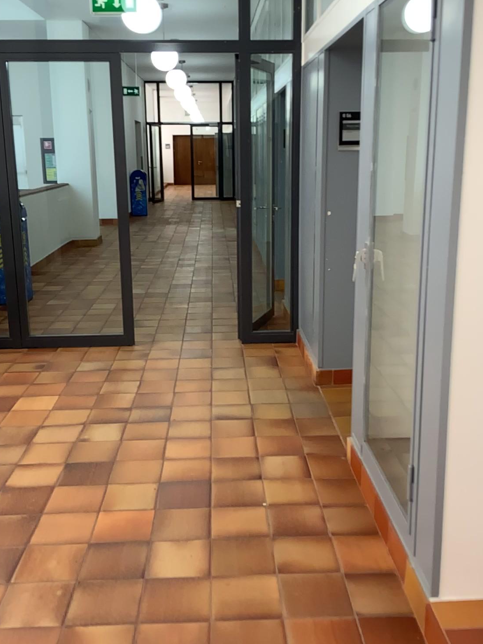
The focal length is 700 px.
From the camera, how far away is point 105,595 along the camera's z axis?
8.32ft

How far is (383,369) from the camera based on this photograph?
11.4ft

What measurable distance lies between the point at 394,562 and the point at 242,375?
7.45 feet

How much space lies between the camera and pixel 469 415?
2203 mm

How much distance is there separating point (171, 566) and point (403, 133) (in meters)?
2.14

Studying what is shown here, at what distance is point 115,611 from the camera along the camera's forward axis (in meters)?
2.45

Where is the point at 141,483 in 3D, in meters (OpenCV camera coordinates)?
(-0.48, 0.77, 3.35)

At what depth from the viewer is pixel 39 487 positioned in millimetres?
3319

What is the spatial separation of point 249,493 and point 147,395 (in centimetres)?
143

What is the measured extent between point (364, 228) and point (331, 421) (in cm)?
129

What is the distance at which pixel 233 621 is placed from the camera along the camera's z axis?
94.4 inches

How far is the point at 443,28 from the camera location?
1.99 m

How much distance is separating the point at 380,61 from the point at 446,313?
5.06 ft

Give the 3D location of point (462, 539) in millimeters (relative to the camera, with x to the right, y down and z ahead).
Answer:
(727, 715, 2315)

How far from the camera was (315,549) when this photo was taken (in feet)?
9.24

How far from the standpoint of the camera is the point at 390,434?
11.3 feet

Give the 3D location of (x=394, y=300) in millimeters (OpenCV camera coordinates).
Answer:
(741, -104, 3380)
